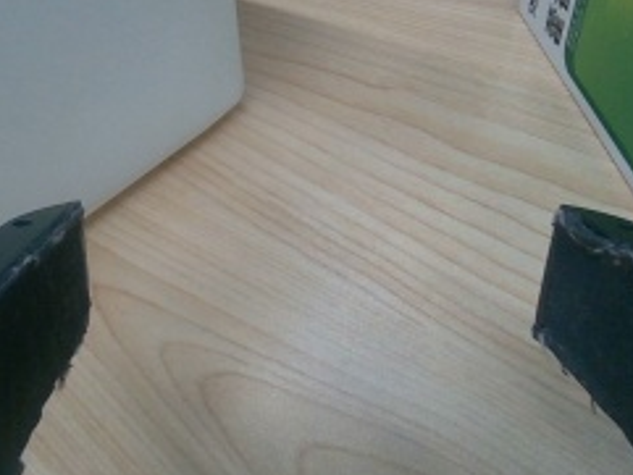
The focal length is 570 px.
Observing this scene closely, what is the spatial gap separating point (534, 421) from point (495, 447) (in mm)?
11

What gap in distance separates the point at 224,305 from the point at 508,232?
0.273ft

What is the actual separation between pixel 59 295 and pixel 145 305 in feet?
0.246

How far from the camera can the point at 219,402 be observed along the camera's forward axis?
5.36 inches

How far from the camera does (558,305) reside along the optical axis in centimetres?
9.6

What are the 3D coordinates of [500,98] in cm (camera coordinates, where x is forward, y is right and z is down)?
(21.2, 6.6, -5.1)

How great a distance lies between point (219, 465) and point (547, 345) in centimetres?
7.3

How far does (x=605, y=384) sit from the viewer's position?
87 mm

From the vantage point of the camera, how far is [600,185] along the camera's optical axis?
0.181 meters

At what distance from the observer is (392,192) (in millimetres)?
182

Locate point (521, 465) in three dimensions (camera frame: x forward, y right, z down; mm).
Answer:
(126, 42, 48)

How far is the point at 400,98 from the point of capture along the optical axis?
0.706 feet

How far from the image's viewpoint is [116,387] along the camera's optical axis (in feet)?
0.457

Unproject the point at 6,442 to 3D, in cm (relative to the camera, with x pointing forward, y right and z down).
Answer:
(6.8, -3.9, 2.6)

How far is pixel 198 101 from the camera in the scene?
190mm

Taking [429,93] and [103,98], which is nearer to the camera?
[103,98]

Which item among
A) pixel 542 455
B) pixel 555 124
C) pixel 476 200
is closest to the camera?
pixel 542 455

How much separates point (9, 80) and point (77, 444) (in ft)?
0.293

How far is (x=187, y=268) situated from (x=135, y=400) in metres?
0.041

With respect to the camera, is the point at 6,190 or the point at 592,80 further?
the point at 592,80

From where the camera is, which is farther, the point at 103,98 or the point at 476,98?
the point at 476,98

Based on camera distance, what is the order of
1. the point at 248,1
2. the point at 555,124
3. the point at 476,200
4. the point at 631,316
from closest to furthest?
1. the point at 631,316
2. the point at 476,200
3. the point at 555,124
4. the point at 248,1

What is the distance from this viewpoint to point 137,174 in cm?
18.2
